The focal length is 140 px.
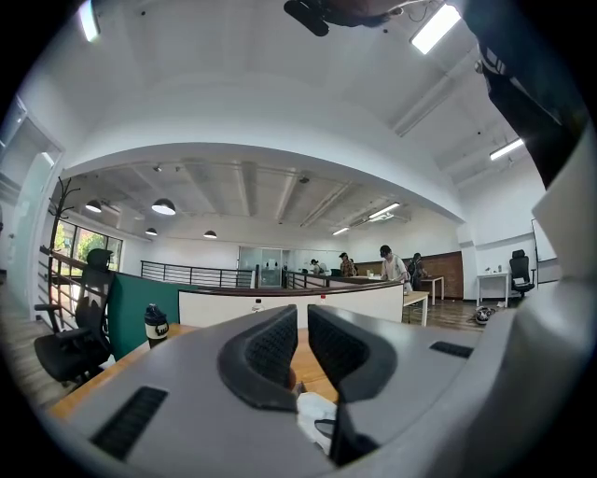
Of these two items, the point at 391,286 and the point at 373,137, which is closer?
the point at 391,286

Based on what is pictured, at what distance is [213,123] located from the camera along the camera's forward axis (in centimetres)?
100.5

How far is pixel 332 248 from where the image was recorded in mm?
6278

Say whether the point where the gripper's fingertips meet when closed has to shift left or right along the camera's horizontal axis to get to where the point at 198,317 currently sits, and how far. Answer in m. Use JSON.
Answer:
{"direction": "left", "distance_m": 0.601}

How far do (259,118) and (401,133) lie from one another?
239.3 cm

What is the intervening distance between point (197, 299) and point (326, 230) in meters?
6.032

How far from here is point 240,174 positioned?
11.375 ft

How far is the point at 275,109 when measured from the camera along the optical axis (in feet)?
4.068

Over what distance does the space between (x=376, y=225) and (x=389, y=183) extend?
4.790m

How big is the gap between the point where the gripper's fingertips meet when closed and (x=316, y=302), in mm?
856

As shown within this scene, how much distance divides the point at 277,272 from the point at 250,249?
1520 mm

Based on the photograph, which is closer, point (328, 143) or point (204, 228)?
point (328, 143)

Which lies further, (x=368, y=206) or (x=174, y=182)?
(x=368, y=206)

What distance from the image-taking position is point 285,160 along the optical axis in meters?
1.220

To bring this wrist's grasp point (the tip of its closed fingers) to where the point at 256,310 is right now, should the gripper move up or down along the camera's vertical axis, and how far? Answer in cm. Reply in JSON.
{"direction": "down", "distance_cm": 31.8}

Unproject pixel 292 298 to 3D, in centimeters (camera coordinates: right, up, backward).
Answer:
(-4.0, -37.8, -84.0)

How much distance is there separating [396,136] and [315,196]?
2976 mm

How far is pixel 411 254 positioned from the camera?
4176mm

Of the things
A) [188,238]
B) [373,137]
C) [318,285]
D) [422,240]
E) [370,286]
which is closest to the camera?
[370,286]

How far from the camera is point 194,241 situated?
5.368 m

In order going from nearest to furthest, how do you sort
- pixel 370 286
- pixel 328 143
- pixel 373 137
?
1. pixel 370 286
2. pixel 328 143
3. pixel 373 137

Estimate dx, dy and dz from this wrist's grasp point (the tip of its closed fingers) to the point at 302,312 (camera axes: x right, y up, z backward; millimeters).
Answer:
(17, -423, -730)

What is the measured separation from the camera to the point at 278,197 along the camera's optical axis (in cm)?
473.7

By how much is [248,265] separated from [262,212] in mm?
2325

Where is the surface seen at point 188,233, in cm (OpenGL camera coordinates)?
(-471.1, 17.8, -514.7)

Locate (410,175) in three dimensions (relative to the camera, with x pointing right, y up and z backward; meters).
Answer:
(1.694, 0.954, -1.694)

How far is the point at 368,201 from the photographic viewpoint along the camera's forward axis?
4.374 meters
